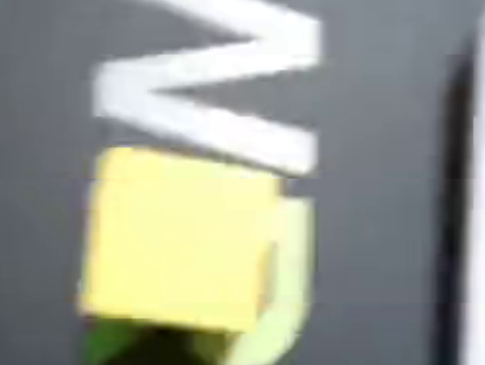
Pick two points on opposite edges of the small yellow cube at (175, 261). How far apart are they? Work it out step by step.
True size: about 2.7 cm
Opposite edges: (166, 324), (191, 157)
Size in the image = sqrt((191 - 166)^2 + (324 - 157)^2) = 169 px
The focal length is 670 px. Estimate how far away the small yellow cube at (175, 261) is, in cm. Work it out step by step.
Depth = focal length * true size / size in the image = 670 * 2.7 / 169 = 10.7 cm
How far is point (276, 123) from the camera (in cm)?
13.7
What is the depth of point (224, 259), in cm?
10.9
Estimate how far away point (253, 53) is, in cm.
13.6
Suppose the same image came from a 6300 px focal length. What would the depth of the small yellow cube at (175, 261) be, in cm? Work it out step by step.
Depth = focal length * true size / size in the image = 6300 * 2.7 / 169 = 100.7 cm
